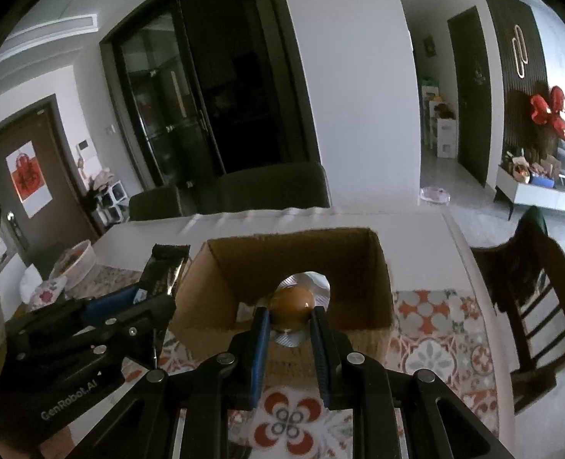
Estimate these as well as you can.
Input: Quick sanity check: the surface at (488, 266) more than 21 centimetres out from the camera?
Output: yes
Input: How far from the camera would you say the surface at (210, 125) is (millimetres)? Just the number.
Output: 1498
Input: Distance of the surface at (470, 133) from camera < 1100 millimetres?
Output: no
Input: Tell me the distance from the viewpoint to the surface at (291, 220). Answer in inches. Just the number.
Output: 24.6
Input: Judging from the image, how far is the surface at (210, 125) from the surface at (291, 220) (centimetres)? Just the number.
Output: 124.6
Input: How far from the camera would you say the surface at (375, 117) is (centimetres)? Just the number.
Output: 110.0
